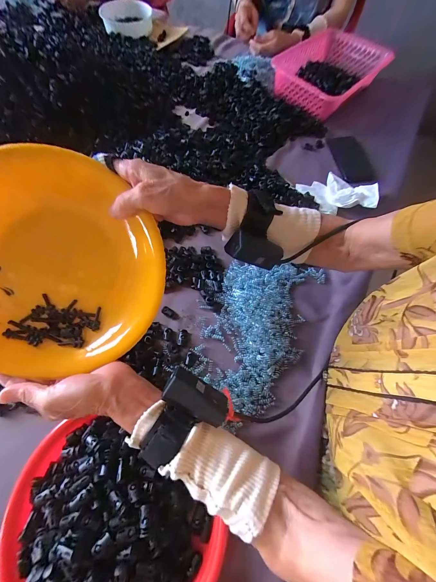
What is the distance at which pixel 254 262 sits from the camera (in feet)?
0.949

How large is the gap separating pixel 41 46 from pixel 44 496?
32.65 inches

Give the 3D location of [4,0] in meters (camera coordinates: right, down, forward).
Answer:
(-0.720, -0.980, 0.815)

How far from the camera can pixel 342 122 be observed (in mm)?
746

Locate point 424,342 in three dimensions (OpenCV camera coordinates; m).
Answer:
(0.181, 0.045, 0.211)

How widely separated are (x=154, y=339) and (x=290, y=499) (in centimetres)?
26.6

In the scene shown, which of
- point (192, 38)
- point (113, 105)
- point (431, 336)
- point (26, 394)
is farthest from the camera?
point (192, 38)

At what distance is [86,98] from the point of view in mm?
533

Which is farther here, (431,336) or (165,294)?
(165,294)

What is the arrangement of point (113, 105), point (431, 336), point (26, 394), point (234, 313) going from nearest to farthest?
point (431, 336) → point (26, 394) → point (234, 313) → point (113, 105)

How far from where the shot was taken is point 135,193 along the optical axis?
24.4 cm

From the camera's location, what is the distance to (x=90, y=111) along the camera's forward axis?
53.4cm

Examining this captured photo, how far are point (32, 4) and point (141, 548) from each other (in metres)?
1.519

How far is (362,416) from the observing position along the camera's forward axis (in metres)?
0.241

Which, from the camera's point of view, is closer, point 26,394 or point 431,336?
point 431,336

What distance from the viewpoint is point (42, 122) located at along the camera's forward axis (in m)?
0.512

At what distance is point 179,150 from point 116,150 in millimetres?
143

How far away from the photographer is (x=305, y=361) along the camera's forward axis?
388 millimetres

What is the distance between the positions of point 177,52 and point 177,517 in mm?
1096

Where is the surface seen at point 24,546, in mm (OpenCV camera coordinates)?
(-221, 292, 276)

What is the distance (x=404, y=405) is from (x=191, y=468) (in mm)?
203

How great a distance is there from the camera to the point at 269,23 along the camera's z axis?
0.940 meters
